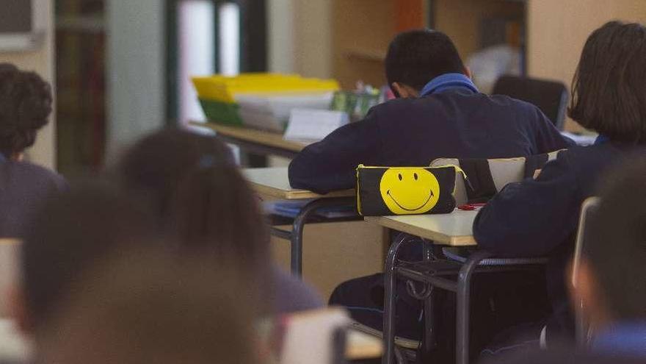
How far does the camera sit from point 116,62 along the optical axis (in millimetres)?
14133

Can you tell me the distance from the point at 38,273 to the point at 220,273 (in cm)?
98

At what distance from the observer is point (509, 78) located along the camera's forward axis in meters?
9.75

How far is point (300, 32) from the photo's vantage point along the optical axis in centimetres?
1502

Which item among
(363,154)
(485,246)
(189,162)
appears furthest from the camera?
(363,154)

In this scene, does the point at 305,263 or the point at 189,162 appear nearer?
the point at 189,162

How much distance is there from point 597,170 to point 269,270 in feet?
9.36

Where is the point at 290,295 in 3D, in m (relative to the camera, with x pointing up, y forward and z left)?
(-0.16, 3.35, 0.05)

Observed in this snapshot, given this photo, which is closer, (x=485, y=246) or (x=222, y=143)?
(x=222, y=143)

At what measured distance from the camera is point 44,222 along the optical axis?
255cm

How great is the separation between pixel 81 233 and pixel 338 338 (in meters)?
0.64

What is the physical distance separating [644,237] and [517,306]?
3618 millimetres

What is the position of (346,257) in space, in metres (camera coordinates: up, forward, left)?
(-0.27, 8.62, -0.09)

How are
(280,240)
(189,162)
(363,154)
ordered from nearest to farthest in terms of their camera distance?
(189,162) < (363,154) < (280,240)

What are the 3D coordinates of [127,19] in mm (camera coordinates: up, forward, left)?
(959, 14055, 1157)

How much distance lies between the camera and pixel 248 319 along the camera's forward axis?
5.31ft

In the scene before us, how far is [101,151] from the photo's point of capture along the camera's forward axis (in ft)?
47.7

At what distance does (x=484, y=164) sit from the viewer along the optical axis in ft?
20.2

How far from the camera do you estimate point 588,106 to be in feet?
17.0

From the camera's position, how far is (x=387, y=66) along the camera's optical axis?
24.6 feet

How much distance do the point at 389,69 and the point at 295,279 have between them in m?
4.10

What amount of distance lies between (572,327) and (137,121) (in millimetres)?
9286

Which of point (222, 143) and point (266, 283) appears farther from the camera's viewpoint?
point (222, 143)
